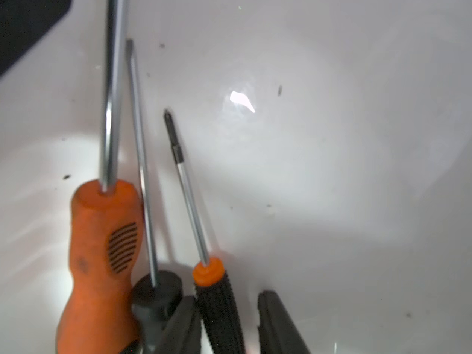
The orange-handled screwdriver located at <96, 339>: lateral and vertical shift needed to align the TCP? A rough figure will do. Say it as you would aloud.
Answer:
Left five centimetres, then down zero centimetres
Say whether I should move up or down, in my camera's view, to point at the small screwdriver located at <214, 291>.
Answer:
Up
